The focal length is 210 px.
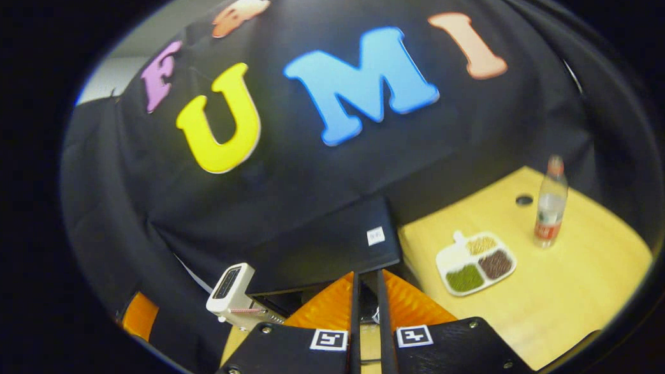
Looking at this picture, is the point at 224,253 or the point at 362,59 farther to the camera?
the point at 224,253

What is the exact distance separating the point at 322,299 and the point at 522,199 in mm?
598

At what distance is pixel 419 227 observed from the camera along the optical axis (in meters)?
0.550

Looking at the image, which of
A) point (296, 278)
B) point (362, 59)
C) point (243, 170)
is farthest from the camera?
point (243, 170)

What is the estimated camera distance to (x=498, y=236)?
0.338 meters

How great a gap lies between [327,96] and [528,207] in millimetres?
627

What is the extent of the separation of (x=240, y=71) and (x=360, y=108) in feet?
1.276

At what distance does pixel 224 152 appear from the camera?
0.547 metres

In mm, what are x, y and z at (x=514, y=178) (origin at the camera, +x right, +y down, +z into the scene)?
(598, -37, 479)

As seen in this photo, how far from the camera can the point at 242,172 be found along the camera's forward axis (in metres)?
0.571

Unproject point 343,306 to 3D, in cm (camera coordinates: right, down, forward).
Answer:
(0.4, 7.4, 9.4)

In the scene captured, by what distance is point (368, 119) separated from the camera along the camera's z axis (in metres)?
0.495

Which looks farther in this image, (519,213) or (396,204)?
(396,204)

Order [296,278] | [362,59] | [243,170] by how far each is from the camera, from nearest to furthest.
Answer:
[296,278], [362,59], [243,170]

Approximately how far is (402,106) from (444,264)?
0.450 meters

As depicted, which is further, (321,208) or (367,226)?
(321,208)

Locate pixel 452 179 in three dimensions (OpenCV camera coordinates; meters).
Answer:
(0.351, -0.028, 0.528)

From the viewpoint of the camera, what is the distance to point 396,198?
1.857 ft

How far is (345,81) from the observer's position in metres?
0.463

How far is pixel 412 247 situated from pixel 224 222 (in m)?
0.589

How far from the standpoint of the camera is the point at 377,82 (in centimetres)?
45.5

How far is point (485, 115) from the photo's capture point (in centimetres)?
44.5

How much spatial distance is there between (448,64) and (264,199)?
70.4 cm
